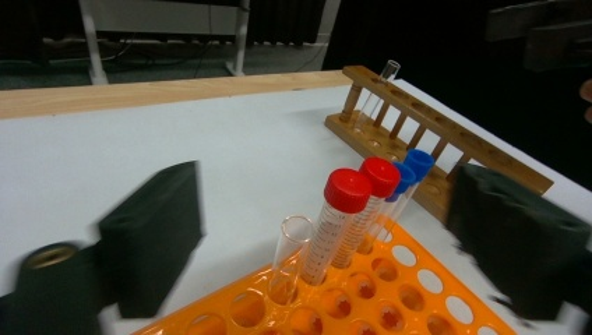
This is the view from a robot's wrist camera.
Can I get the width of the red cap at x=348, y=187? A rough figure will do. -> 2 centimetres
